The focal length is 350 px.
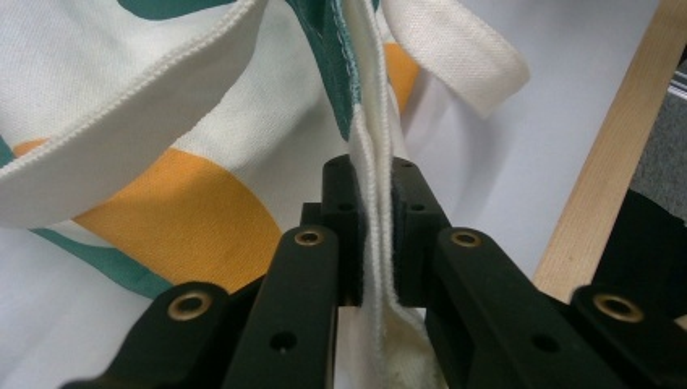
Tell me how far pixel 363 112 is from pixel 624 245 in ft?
0.996

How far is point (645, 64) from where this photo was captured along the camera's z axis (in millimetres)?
221

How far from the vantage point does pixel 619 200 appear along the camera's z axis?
18.9 centimetres

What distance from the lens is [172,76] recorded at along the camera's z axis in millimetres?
81

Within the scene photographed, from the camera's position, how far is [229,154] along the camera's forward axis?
16.7 centimetres

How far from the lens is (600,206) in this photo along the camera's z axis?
0.187m

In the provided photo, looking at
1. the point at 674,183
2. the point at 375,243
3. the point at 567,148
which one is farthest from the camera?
the point at 674,183

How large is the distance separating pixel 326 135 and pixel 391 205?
104mm

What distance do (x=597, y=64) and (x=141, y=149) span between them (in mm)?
256

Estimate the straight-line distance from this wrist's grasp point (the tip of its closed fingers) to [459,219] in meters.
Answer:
0.088

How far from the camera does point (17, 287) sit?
156 millimetres

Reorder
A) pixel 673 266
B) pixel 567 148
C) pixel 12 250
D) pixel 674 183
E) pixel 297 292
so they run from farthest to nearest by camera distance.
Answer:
pixel 674 183 → pixel 673 266 → pixel 567 148 → pixel 12 250 → pixel 297 292

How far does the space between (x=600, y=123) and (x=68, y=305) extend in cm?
28.8

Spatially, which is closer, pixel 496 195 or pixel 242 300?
pixel 242 300

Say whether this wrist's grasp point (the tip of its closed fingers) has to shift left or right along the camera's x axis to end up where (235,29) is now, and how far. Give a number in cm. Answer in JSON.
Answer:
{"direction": "left", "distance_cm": 3.1}

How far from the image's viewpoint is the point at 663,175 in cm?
91.3

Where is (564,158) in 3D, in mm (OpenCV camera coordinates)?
(121, -20, 192)

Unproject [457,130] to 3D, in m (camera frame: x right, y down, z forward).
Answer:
(0.064, -0.036, 0.196)

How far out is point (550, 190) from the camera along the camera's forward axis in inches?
7.25

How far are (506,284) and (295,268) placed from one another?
0.125 ft

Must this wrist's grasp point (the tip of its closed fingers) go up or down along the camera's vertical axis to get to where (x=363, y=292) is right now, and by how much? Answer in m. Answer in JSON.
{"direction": "down", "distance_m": 0.029}

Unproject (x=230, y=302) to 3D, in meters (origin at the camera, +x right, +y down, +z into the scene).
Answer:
(-0.020, 0.019, 0.063)

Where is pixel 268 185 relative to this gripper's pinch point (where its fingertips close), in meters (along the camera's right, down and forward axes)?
(-0.041, 0.000, 0.062)

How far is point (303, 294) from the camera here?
6.0 centimetres

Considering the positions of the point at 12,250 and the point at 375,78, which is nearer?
the point at 375,78

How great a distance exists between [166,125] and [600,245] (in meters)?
0.204

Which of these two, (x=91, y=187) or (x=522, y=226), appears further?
(x=522, y=226)
